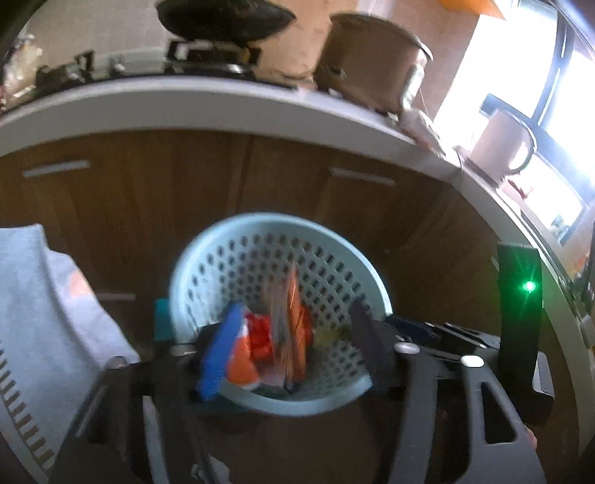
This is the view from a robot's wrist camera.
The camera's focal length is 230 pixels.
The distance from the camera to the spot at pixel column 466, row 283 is 42.6 cm.
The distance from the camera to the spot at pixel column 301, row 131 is 27.5 cm.
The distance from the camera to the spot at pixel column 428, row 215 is 51.3 cm.
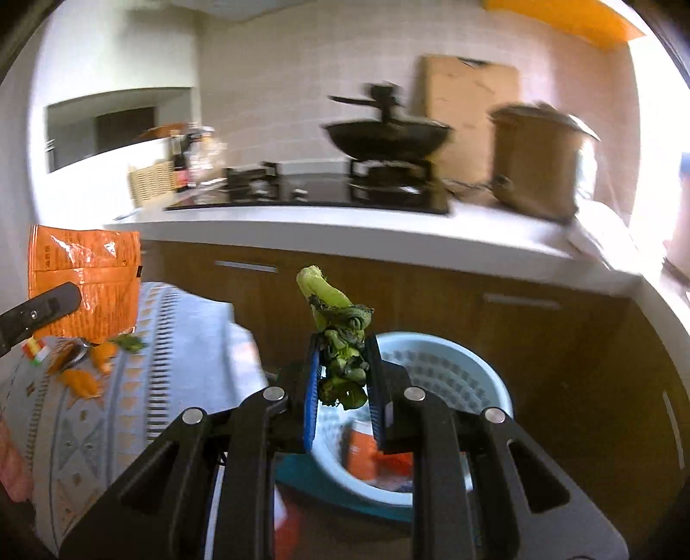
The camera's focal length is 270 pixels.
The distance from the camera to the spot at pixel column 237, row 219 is 44.3 cm.
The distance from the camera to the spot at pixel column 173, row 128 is 85.6 cm.
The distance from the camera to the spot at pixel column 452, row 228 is 36.2 cm.
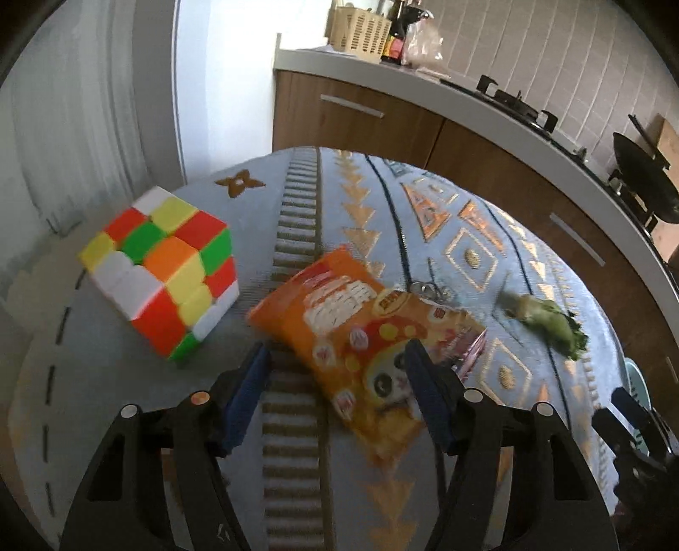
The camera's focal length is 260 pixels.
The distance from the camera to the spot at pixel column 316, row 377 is 11.8 cm.
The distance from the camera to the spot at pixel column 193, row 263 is 8.6 cm.
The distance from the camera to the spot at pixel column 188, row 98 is 32.8 cm.
